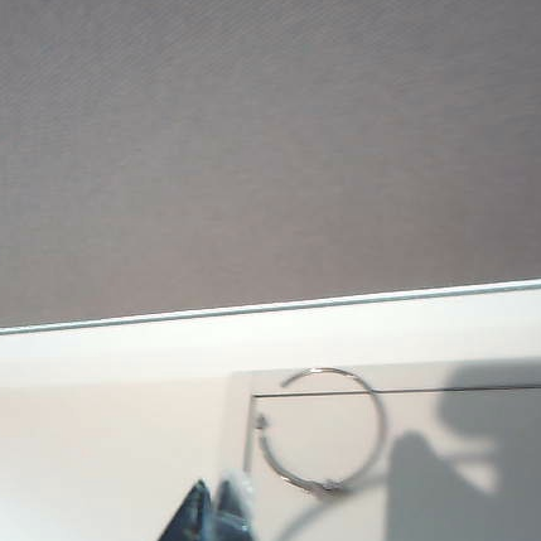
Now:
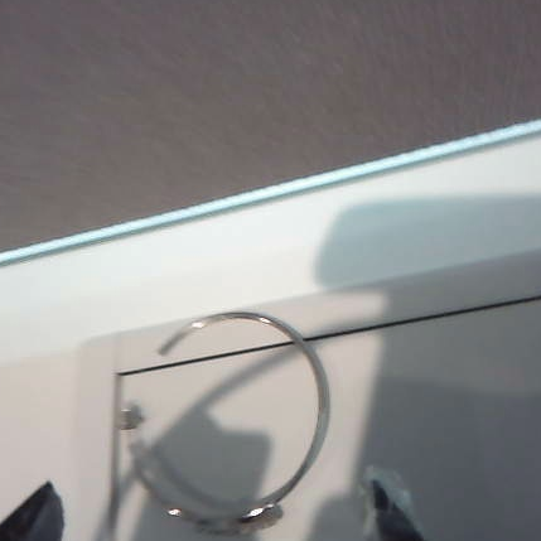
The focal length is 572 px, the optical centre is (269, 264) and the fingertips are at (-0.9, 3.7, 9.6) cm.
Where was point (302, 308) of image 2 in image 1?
[377, 372]
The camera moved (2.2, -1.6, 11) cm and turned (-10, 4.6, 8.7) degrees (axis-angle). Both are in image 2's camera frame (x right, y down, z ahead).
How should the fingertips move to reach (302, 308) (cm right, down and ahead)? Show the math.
In image 1: (377, 372)
Lens distortion: small
With the camera's turn undone = (377, 372) rotated by (10, -4.6, -8.7) degrees = (336, 257)
Parallax in y = 257 − 308 = -51 px
Pixels from centre = 257 − 264 = -7 px
Depth = (focal length × move down − pixels from centre × move ahead) ÷ parallax = (572 × (-1.6) − (-7) × 11) ÷ (-51) = (-915.2 − (-77)) ÷ (-51) = -838.2 ÷ (-51) = 16.4 cm
Right of the camera = (x − centre x) × depth ÷ focal length = (302 − 269) × 16.4 ÷ 572 = 0.9 cm
Down from the camera = (y − centre y) × depth ÷ focal length = (308 − 264) × 16.4 ÷ 572 = 1.3 cm
From the fingertips = (right, down, depth) − fingertips = (0.9, 1.3, 16.4) − (-0.9, 3.7, 9.6) = (1.8, -2.4, 6.8) cm
Between the fingers? no
